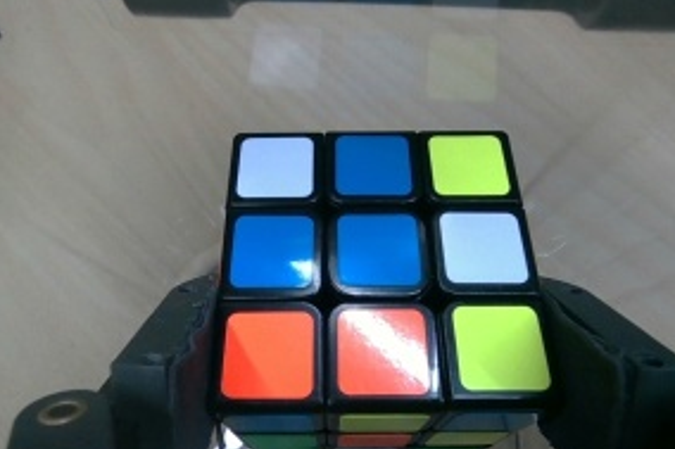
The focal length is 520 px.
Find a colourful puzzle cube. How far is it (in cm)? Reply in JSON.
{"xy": [383, 269], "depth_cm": 9.0}
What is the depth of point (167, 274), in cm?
17.9
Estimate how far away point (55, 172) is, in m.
0.19
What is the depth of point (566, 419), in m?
0.08
